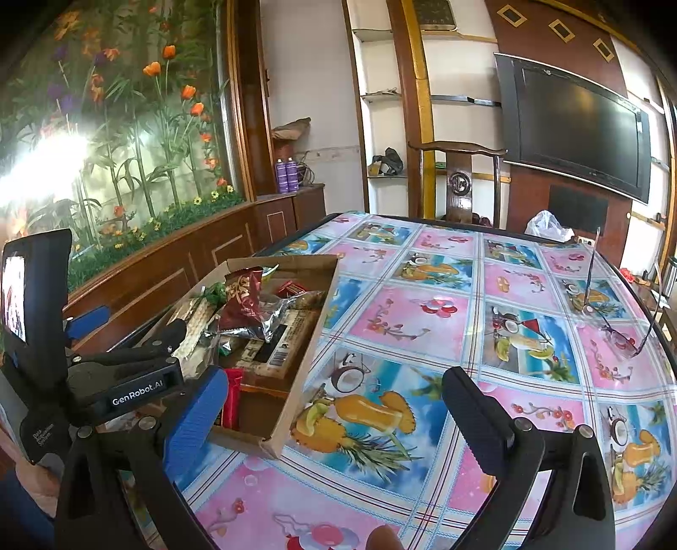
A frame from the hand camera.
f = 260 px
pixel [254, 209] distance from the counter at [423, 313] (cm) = 130.5
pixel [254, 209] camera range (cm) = 137.4
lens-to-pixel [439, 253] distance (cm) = 46.7
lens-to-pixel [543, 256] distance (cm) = 41.9
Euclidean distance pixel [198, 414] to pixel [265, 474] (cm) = 11.9
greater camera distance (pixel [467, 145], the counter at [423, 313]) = pixel [467, 145]
